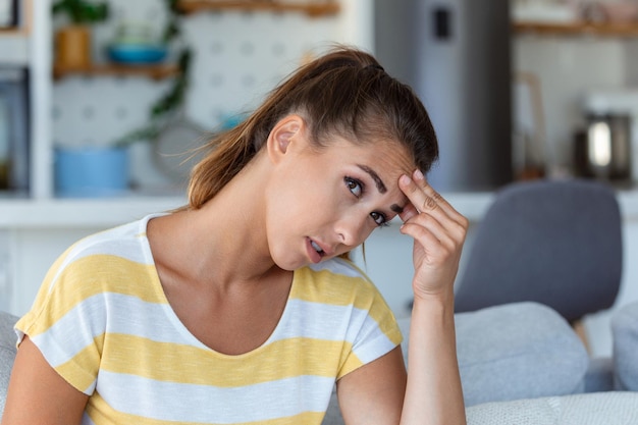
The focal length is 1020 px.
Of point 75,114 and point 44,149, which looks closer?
point 44,149

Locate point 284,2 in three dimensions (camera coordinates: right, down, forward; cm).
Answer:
(-13, -82, 396)

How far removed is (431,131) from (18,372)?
55cm

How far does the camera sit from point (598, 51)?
4.66 metres

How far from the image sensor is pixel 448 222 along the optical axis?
1237 mm

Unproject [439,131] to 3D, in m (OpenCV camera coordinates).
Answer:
(0.41, -0.28, 3.48)

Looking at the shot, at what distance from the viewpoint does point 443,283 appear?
126 centimetres

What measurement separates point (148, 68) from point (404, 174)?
267cm

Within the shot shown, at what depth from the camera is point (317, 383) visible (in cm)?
126

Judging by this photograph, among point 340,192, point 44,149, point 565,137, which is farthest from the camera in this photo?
point 565,137

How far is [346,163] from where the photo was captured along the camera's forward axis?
3.79 ft

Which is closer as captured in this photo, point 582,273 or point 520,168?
point 582,273

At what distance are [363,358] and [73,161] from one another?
231cm

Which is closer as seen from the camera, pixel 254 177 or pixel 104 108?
pixel 254 177

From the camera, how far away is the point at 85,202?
3.03 meters

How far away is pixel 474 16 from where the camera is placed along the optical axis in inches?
138

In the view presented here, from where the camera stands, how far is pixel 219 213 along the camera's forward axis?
123 centimetres

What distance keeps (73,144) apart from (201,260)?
8.98 ft

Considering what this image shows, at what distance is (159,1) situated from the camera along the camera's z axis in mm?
3865

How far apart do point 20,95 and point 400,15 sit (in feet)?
4.19

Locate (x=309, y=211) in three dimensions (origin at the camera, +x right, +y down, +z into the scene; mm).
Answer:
(-11, -1, 1142)

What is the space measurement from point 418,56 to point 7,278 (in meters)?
1.53

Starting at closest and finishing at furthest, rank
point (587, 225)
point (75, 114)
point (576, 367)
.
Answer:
point (576, 367), point (587, 225), point (75, 114)
